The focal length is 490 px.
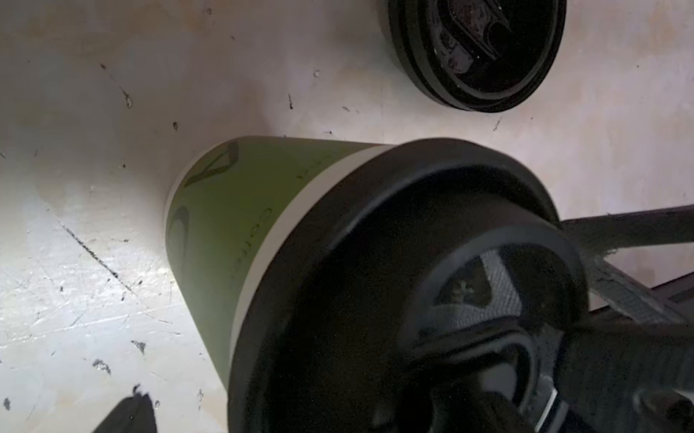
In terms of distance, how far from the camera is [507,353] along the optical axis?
4.17 inches

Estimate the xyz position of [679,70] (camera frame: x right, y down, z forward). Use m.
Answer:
(0.263, -0.111, 0.407)

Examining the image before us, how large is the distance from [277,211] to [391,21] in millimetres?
140

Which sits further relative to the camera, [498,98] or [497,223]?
[498,98]

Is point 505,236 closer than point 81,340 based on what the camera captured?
Yes

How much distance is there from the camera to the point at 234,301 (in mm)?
101

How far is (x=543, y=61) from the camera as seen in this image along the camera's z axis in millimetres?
241

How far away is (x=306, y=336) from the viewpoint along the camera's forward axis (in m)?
0.09

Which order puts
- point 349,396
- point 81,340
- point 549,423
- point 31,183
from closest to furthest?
point 349,396
point 549,423
point 31,183
point 81,340

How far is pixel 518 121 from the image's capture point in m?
0.30

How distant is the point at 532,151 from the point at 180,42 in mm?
229

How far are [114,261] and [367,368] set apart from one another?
0.426 feet

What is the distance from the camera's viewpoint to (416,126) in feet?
0.83

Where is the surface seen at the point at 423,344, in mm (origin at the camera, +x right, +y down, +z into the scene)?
(13, 20, 90)

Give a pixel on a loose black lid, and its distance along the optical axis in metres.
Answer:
(478, 1), 0.233 metres

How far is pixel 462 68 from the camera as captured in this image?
23.5 centimetres

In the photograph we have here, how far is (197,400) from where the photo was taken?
21.5cm
